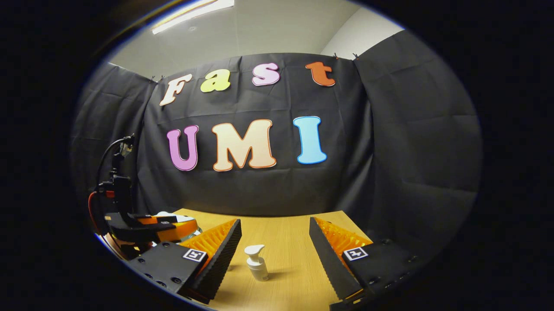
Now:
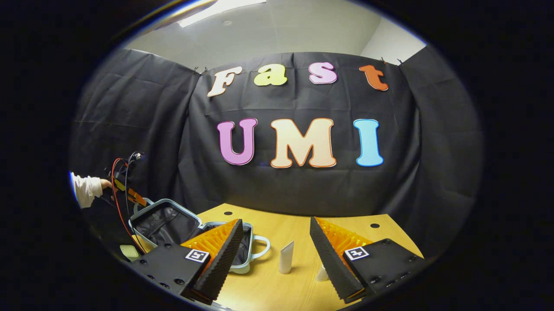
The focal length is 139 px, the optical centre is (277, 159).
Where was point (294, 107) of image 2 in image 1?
[235, 111]
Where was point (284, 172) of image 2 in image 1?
[228, 175]
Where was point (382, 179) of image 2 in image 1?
[329, 175]
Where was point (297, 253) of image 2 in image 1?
[242, 253]
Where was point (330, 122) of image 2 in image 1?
[269, 122]
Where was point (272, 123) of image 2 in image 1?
[213, 128]
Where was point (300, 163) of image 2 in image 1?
[240, 165]
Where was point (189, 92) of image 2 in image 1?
[145, 102]
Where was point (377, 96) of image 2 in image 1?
[321, 92]
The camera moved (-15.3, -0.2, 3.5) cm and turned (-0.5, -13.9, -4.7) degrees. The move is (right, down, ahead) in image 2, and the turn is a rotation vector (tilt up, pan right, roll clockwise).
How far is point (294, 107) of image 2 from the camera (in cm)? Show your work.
In image 1: (235, 111)
Lens distortion: too large to triangulate
Depth ≈ 82.2 cm
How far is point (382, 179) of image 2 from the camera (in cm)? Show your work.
In image 1: (329, 175)
Lens distortion: too large to triangulate
Depth ≈ 64.8 cm
